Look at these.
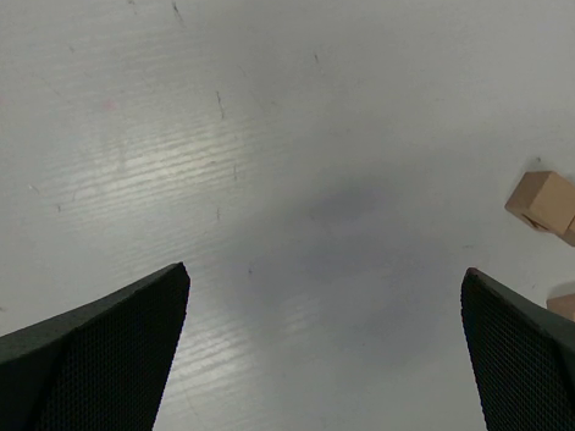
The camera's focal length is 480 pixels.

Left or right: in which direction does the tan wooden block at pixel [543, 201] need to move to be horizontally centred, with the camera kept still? left
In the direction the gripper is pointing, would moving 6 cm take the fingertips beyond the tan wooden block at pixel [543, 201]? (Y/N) N
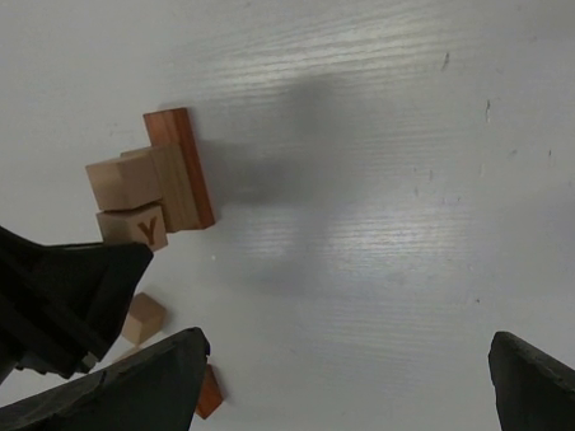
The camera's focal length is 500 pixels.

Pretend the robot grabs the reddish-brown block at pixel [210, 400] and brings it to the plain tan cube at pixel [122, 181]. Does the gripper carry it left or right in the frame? left
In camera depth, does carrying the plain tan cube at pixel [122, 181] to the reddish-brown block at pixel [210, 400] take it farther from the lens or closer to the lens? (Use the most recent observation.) farther
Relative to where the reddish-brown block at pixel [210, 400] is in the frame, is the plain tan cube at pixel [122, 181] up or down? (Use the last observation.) up
